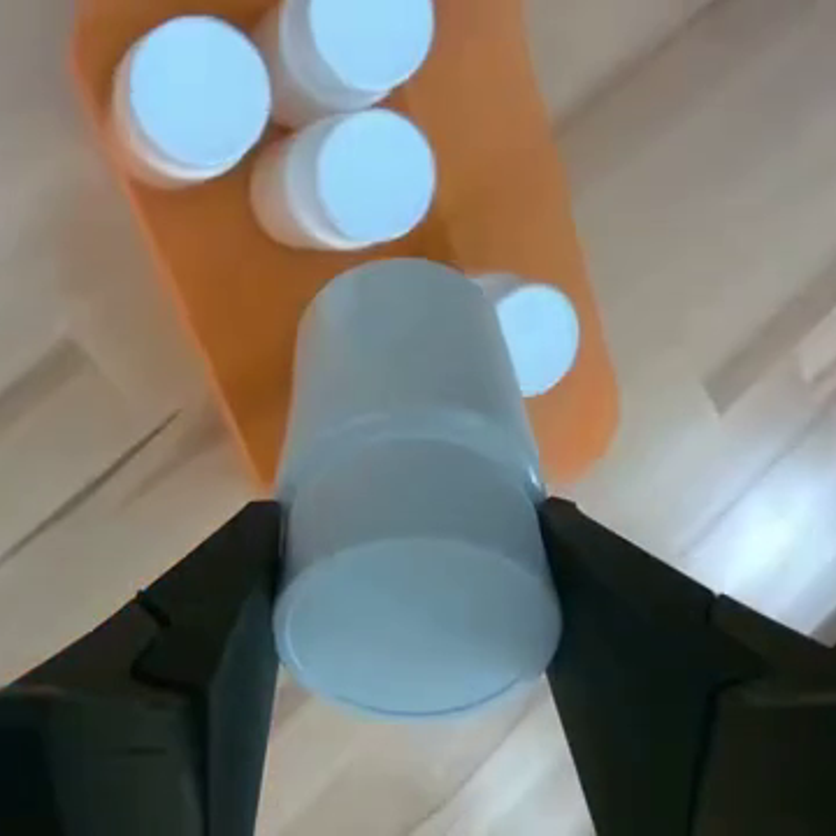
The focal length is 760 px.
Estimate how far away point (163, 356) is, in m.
0.268
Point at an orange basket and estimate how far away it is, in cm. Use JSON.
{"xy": [500, 224], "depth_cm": 30.3}
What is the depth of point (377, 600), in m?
0.087
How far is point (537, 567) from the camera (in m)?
0.087
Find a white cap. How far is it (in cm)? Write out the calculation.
Location: (191, 103)
Endpoints: (114, 98), (268, 98)
Size in pixels = 268 - 114 = 154 px
Real size ≈ 3.8 cm
Depth = focal length * real size / size in pixels = 760 * 3.8 / 154 = 18.8 cm
